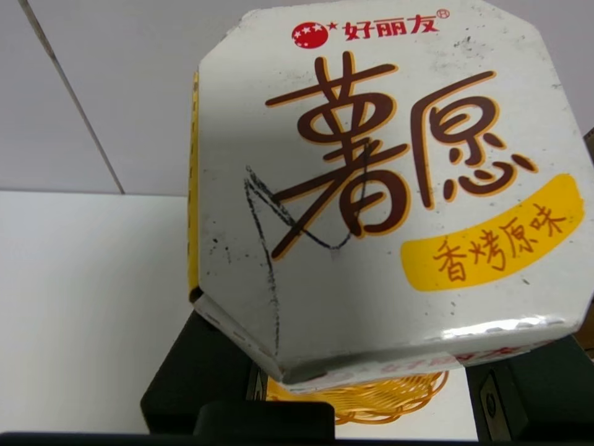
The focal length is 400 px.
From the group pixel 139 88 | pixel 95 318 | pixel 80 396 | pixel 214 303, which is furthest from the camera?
pixel 95 318

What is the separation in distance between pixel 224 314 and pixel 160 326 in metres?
0.308

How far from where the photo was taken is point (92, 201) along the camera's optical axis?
1.289ft

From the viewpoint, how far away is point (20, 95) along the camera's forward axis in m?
0.287

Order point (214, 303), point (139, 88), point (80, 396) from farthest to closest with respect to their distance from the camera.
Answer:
point (80, 396)
point (139, 88)
point (214, 303)

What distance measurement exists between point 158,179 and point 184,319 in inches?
5.13

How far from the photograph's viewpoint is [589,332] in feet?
3.567

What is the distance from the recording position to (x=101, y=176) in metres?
0.374

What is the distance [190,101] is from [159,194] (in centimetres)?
13.0

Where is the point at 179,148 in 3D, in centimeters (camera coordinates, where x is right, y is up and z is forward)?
(-9.8, 6.2, 34.4)

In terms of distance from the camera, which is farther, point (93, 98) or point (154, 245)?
point (154, 245)

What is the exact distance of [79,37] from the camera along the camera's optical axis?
0.249 metres

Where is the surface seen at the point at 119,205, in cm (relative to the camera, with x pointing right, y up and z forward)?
(-16.8, 1.6, 39.4)

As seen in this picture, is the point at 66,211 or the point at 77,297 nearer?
the point at 77,297

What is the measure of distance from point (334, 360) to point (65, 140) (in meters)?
0.341

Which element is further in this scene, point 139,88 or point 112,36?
point 139,88

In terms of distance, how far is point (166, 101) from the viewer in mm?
297

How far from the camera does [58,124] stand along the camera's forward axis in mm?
314

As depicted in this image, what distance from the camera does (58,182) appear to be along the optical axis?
0.380 metres

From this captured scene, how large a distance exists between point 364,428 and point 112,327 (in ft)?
0.726

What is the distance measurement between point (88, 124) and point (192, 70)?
101mm

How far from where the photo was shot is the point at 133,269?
0.366 m

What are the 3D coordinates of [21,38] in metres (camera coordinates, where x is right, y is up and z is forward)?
(-0.163, 0.109, 0.249)
